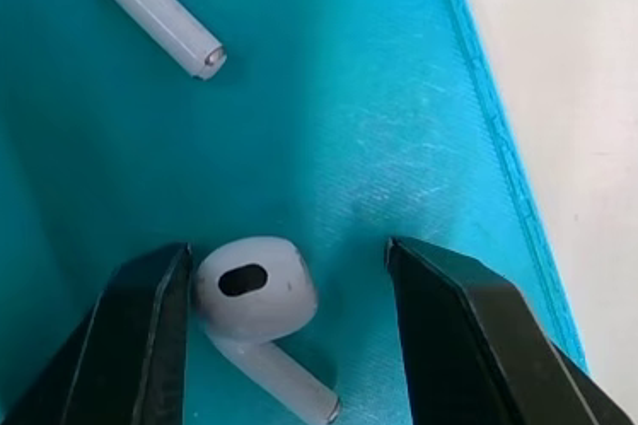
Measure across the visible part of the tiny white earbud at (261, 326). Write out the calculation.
Actual size: about 2.6 cm
Opposite edges: (243, 240), (277, 400)
Apparent size = sqrt((277 - 243)^2 + (400 - 240)^2) = 164 px
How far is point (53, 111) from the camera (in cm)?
10.3
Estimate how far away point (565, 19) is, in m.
0.11
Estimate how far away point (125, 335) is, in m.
0.07
